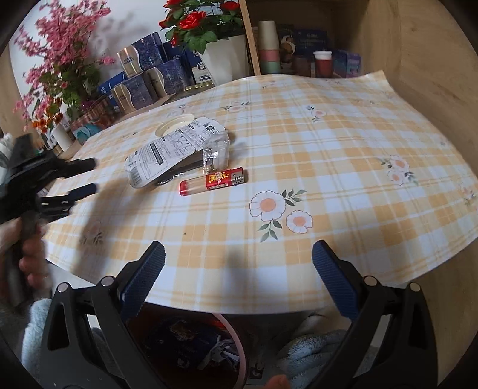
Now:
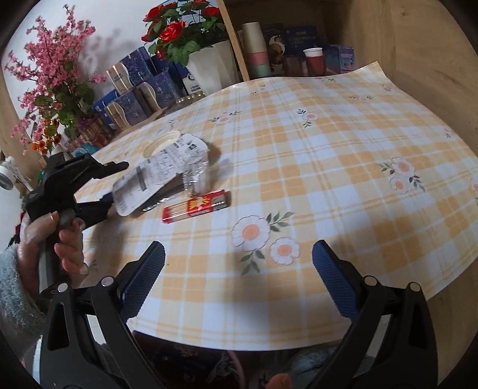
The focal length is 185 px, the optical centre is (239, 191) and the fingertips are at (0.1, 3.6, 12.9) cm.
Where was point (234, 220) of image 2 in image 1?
[251, 194]
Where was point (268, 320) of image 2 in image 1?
[287, 283]
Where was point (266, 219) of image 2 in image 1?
[281, 194]
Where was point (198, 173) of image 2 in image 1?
[218, 151]
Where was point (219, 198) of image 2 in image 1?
[238, 174]
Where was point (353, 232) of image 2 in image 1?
[357, 209]
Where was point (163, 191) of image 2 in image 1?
[179, 167]
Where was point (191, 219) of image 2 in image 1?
[208, 192]
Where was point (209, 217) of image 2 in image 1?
[227, 191]
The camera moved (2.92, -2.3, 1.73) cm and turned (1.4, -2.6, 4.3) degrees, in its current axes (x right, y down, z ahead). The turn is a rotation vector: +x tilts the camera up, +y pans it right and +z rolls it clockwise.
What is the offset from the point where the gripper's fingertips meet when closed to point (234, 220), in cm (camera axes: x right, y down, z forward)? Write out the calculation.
Match in image 1: (251, 194)
Lens distortion: small
Without the rotation = (251, 194) rotated by (-1.4, 2.6, -4.3) degrees = (260, 197)
Parallax in x = 260 - 234 = 26 px
Pixels from centre = 260 - 239 = 21 px
Depth = (focal length × move right - pixels from centre × move ahead) / parallax = (185 × 2.92 - 21 × 1.73) / 26 = (540.2 - 36.33) / 26 = 503.87 / 26 = 19.4 cm
Right of the camera = (x - centre x) × depth / focal length = (234 - 239) × 19.4 / 185 = -0.5 cm
Down from the camera = (y - centre y) × depth / focal length = (220 - 191) × 19.4 / 185 = 3.0 cm
From the fingertips = (right, down, depth) - fingertips = (-0.5, 3.0, 19.4) - (0.1, 3.6, 12.9) = (-0.6, -0.6, 6.5) cm
Between the fingers? no
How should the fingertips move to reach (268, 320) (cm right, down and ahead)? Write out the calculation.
Match in image 1: (287, 283)
Lens distortion: large, but it mostly cancels out here
Without the rotation = (287, 283) rotated by (-1.4, 2.6, -4.3) degrees = (304, 286)
Parallax in x = 304 - 268 = 36 px
Pixels from centre = 304 - 239 = 65 px
Depth = (focal length × move right - pixels from centre × move ahead) / parallax = (185 × 2.92 - 65 × 1.73) / 36 = (540.2 - 112.45) / 36 = 427.75 / 36 = 11.9 cm
Right of the camera ≈ 2.3 cm
Down from the camera ≈ 10.2 cm
From the fingertips = (right, down, depth) - fingertips = (2.3, 10.2, 11.9) - (0.1, 3.6, 12.9) = (2.2, 6.6, -1.0) cm
Between the fingers? no
